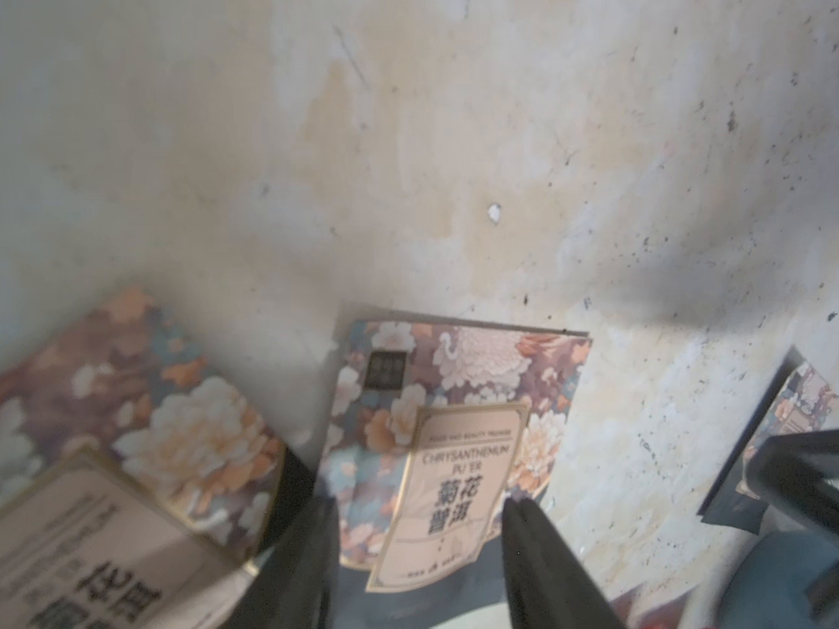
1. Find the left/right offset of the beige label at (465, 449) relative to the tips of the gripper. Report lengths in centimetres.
In the left-right direction, the beige label at (465, 449) is displaced from the claw by 1.5 centimetres right.
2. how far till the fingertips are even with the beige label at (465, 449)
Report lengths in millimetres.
The remaining forward travel before the fingers are even with the beige label at (465, 449) is 21 millimetres.
